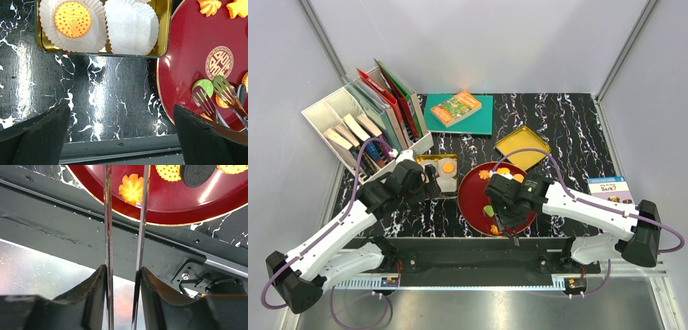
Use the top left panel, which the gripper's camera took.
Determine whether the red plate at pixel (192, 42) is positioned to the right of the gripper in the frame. Yes.
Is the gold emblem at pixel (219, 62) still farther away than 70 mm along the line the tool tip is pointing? Yes.
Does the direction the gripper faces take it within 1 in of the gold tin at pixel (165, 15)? No.
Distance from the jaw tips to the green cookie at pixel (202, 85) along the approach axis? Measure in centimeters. 13.4 cm.
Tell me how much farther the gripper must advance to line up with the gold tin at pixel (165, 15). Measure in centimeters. 16.1 cm.
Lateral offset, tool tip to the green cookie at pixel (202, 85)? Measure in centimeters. Right 14.9 cm.
